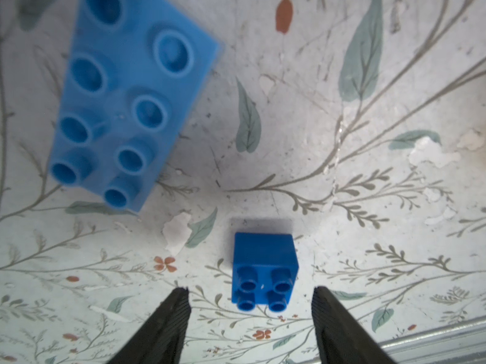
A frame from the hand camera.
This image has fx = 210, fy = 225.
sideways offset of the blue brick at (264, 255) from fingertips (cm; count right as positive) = 0.4
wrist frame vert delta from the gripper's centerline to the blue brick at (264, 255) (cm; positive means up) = 1.4
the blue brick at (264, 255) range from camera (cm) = 9.8
